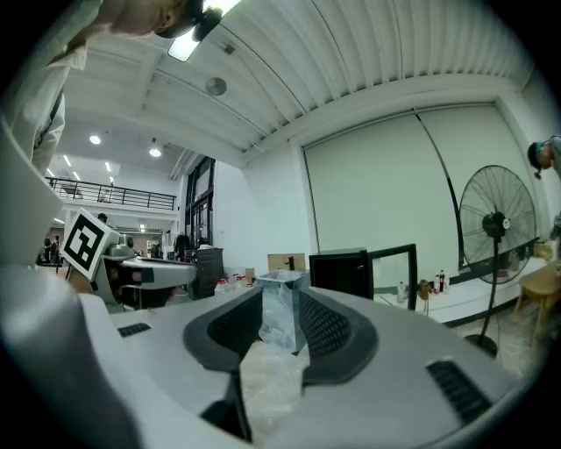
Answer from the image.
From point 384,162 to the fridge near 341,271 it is 1.37 metres.
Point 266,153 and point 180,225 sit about 4.72 metres from each other.
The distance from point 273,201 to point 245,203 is 0.60 metres.
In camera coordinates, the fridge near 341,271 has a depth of 0.77 metres.
